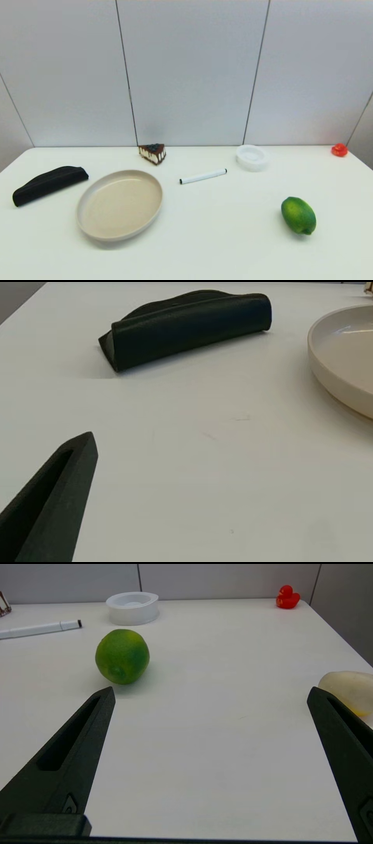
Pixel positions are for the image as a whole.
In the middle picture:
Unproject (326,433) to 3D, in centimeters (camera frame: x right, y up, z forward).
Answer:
(10.9, -0.9, 31.0)

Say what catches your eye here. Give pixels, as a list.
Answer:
- glasses case (187, 328)

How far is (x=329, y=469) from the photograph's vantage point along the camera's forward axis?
27.8 cm

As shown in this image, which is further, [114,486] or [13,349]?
[13,349]

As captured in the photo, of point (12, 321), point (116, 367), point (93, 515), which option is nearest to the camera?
point (93, 515)

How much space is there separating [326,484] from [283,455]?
0.132 feet

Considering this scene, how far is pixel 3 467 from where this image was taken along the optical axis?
0.299 m

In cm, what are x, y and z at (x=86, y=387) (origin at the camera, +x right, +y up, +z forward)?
(-8.9, 3.0, 38.3)

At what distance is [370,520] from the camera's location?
23.8 cm

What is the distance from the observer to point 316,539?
230mm

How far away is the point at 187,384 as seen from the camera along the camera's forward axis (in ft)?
1.243

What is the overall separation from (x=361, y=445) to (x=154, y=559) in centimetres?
17.5

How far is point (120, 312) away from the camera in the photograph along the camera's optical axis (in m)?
0.521

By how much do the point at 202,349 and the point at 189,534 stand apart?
24.1cm

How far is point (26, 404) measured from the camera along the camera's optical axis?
0.365 meters

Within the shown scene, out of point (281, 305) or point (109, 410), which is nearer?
point (109, 410)

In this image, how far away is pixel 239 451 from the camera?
11.78 inches

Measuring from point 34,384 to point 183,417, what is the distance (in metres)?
0.150
